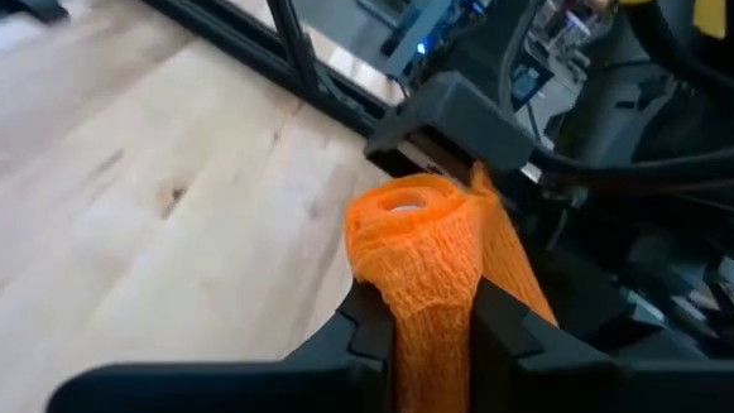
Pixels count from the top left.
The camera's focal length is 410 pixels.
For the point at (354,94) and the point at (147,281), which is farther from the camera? the point at (354,94)
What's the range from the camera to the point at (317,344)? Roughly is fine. 6 cm
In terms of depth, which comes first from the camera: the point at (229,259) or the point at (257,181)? the point at (229,259)
